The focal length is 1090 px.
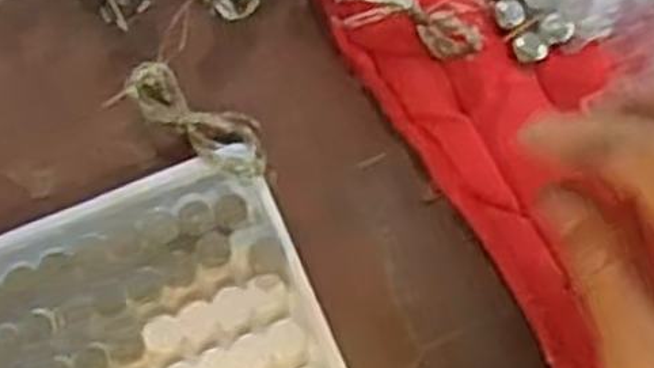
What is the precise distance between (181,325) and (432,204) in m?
0.089

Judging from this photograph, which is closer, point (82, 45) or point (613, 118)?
point (613, 118)

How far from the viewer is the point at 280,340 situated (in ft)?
1.109

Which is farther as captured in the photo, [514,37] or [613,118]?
[514,37]

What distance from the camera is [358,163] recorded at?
358 millimetres

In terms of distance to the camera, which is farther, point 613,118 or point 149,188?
point 149,188

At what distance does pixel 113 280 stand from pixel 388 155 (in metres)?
0.098

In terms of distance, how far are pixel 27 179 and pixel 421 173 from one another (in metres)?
0.127

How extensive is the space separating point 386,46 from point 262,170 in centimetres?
5.8

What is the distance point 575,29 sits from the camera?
0.371 metres

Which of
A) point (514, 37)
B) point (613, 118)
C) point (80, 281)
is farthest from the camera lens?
point (514, 37)

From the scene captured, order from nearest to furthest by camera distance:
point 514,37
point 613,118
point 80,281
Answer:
point 613,118
point 80,281
point 514,37

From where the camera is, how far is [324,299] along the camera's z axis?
0.342m

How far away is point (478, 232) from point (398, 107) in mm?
47

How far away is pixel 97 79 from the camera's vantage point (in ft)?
1.168

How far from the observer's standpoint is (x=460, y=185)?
1.163 ft

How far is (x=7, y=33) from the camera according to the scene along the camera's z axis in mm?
359

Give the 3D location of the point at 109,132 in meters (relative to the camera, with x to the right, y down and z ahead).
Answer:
(-0.071, -0.017, 0.351)

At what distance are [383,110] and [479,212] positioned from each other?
0.148ft

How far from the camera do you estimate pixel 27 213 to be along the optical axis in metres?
0.342

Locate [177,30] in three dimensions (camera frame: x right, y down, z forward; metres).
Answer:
(-0.048, -0.049, 0.348)

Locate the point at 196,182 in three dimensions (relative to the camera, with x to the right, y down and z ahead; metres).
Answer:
(-0.041, 0.000, 0.342)

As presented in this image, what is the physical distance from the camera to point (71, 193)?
0.345 meters
